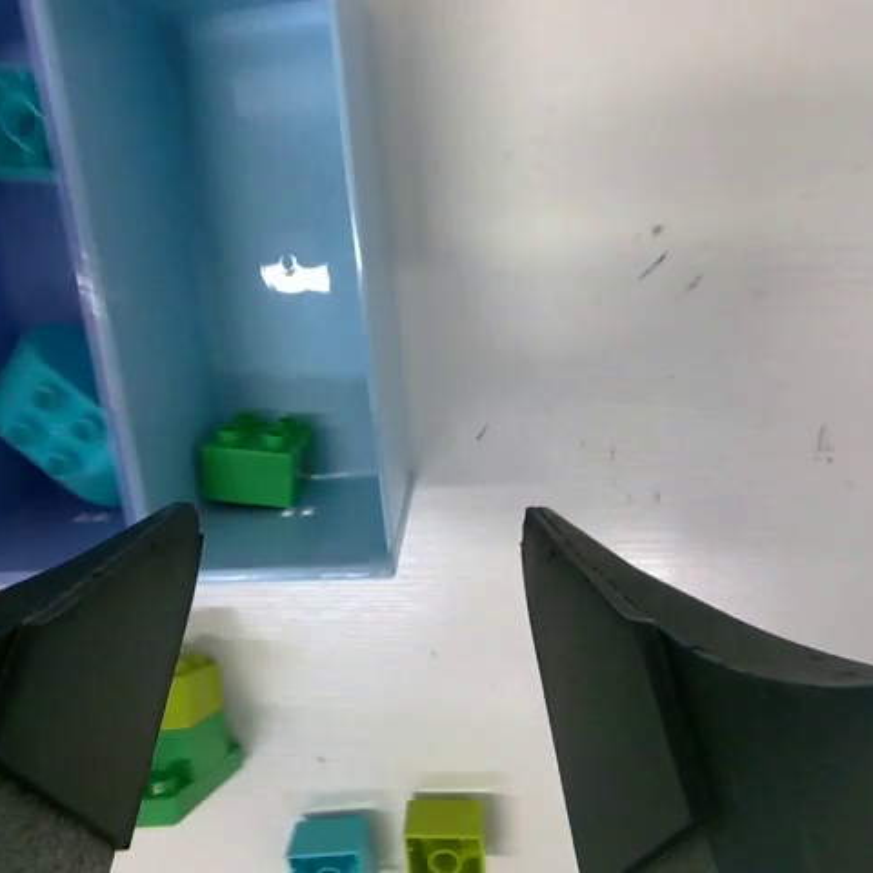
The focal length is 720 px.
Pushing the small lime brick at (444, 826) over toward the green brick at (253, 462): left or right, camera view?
Left
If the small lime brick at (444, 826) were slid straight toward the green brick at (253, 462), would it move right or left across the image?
Left
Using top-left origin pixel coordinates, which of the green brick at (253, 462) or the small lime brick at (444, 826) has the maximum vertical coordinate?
The small lime brick
